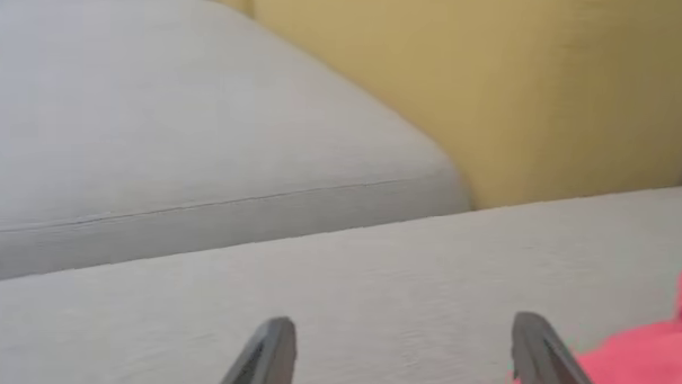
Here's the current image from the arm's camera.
### Which one is less deep in the scene, the point at x=388, y=339 or the point at x=484, y=202?
point at x=388, y=339

### Estimate depth: the point at x=341, y=71. [m]
1.046

### I need to know: is the point at x=151, y=128 nearer the camera than the point at x=195, y=212 is? (yes/no)
No.

### What's the camera depth reading for the point at x=327, y=186 in m?
0.583

### Estimate how far from the lens the point at x=600, y=179 is. [m]
0.660

